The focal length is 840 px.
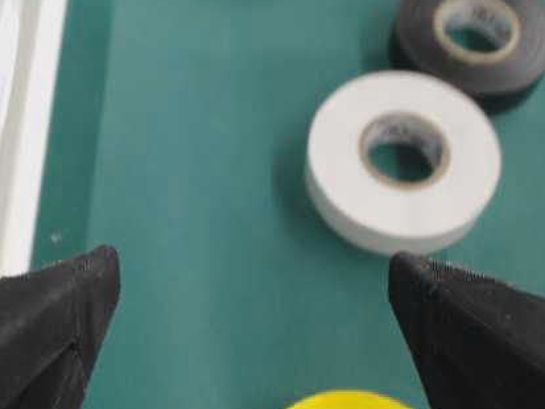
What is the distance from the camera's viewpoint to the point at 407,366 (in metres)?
0.311

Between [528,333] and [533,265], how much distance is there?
0.246 m

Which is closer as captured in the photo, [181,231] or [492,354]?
[492,354]

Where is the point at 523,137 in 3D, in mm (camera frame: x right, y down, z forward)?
(107, -28, 364)

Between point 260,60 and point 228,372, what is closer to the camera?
point 228,372

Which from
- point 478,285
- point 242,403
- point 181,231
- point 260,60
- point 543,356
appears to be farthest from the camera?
point 260,60

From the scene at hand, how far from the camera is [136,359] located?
0.999 ft

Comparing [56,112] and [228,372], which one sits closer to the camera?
[228,372]

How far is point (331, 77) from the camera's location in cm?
37.2

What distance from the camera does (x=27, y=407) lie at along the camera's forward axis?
0.125 meters

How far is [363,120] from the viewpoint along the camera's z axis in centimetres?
34.2

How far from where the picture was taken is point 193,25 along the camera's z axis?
38.0 cm

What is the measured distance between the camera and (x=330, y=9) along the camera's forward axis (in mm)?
391

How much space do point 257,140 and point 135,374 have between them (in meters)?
0.111

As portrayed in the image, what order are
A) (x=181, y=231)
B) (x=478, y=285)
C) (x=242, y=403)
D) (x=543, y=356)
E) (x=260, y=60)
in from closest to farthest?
1. (x=543, y=356)
2. (x=478, y=285)
3. (x=242, y=403)
4. (x=181, y=231)
5. (x=260, y=60)

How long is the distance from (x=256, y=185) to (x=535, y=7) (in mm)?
149

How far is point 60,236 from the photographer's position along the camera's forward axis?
32.5cm

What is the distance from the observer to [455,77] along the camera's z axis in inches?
14.00

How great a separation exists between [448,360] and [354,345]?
18.0 cm

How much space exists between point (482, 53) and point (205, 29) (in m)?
0.125

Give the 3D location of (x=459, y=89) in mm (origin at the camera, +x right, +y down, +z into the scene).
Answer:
(77, -48, 353)

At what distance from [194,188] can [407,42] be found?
0.363 feet

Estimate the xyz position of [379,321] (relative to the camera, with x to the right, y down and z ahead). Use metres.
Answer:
(0.040, 0.044, 0.319)
